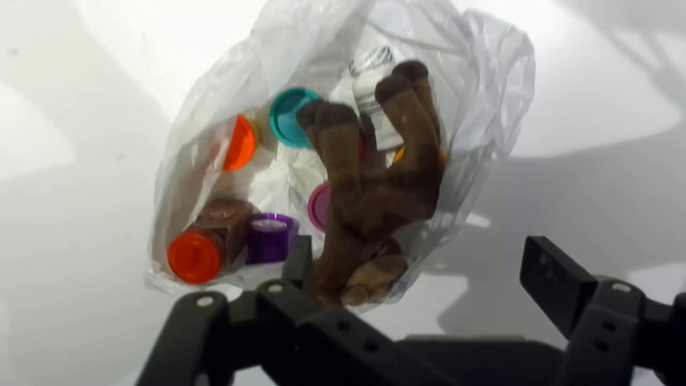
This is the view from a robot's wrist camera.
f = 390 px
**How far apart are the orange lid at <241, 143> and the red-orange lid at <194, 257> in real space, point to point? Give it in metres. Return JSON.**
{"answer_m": 0.103}

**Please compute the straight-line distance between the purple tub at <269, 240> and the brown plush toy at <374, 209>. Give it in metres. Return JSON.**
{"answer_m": 0.153}

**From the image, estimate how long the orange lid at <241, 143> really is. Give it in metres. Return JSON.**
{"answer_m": 0.044}

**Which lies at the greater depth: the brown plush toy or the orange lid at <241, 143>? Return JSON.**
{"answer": "orange lid"}

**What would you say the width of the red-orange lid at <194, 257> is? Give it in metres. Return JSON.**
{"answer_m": 0.045}

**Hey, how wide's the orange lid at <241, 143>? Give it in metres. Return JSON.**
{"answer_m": 0.023}

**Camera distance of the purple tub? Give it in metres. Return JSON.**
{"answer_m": 0.385}

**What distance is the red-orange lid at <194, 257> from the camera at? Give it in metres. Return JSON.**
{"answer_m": 0.315}

